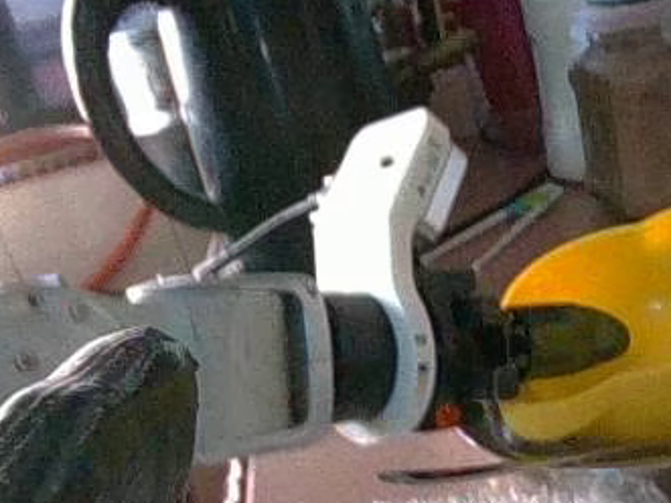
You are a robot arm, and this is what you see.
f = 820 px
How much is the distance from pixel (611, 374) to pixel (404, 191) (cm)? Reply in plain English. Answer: It's about 13 centimetres.
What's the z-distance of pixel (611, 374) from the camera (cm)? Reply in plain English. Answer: It's roughly 34 centimetres from the lens.
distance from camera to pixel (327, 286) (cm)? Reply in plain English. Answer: 31 centimetres or so.
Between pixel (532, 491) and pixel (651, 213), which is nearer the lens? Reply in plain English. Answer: The closer one is pixel (532, 491).
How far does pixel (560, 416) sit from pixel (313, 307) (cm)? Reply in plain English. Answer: Estimated: 11 centimetres.
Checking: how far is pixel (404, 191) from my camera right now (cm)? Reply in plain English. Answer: I'd estimate 29 centimetres.
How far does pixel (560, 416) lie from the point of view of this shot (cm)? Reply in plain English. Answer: Its depth is about 30 centimetres.
